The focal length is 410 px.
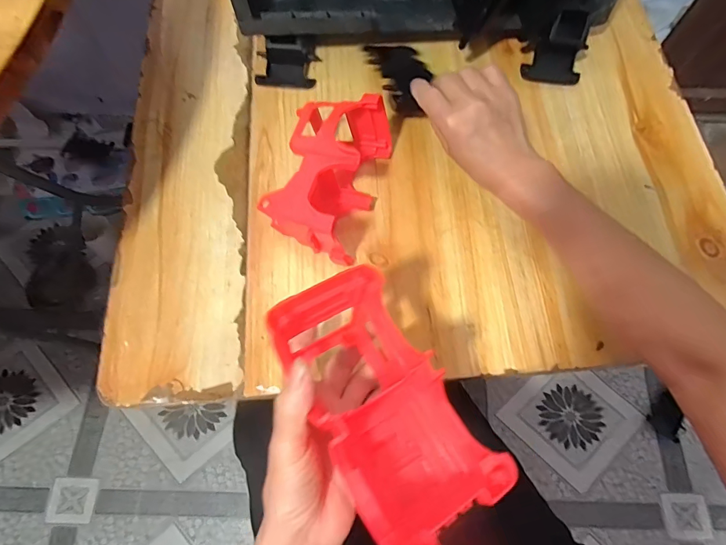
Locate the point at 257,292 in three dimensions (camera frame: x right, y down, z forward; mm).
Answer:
(-104, 20, 404)

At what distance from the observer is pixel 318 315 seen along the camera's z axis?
0.276 m

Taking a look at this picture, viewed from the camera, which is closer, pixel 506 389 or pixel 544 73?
pixel 544 73

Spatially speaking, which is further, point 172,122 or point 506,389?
point 506,389

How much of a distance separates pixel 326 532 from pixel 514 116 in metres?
0.356

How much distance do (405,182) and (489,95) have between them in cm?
12.4

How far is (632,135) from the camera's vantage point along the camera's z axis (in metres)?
0.471

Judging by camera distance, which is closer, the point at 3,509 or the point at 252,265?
the point at 252,265

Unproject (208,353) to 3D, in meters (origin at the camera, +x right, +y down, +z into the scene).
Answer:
(-0.144, 0.076, 0.383)

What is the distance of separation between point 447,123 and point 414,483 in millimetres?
285

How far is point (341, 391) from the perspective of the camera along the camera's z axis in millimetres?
319

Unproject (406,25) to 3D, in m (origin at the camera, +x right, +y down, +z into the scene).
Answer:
(0.049, -0.279, 0.462)

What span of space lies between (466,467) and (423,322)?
0.157 meters

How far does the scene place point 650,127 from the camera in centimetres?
47.4

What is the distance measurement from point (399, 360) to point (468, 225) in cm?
20.2

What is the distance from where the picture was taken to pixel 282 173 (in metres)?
0.455

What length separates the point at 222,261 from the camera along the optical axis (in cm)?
41.4

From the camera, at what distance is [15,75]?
0.284 meters

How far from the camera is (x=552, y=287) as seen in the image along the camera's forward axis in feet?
1.336

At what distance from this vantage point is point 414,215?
43.4cm

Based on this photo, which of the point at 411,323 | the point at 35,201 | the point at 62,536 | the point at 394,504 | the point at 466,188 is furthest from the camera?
the point at 35,201

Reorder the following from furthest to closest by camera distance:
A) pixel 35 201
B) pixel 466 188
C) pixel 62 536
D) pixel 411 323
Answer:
pixel 35 201 → pixel 62 536 → pixel 466 188 → pixel 411 323

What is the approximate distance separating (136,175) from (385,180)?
0.899 feet
